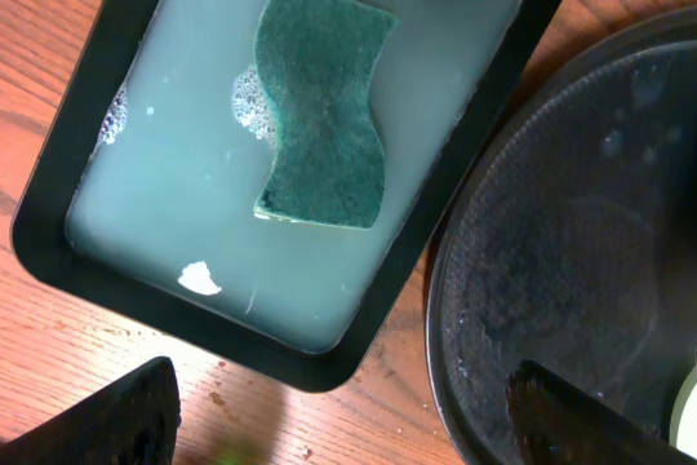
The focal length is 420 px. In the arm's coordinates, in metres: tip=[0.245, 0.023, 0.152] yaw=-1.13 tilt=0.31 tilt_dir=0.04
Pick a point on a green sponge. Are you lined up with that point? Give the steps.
Green sponge: pixel (322, 36)
Spot straight below the gripper: (309, 243)
Error right in the picture ≈ 0.005 m
Error up in the picture ≈ 0.112 m
Picture right, in the arm's axes = (cos(yaw), sin(yaw)) = (cos(-1.13), sin(-1.13)) = (0.427, -0.904)
Picture up, in the arm's axes = (-sin(yaw), cos(yaw)) = (0.904, 0.427)
Move = error right × picture right + error up × picture up = 0.005 × (0.427, -0.904) + 0.112 × (0.904, 0.427) = (0.103, 0.043) m
Goal = tip + move = (0.245, 0.023) + (0.103, 0.043) = (0.348, 0.066) m
Distance to move = √(0.103² + 0.043²) = 0.112 m
Lined up (within 0.02 m)? 0.112 ≥ 0.02, so no
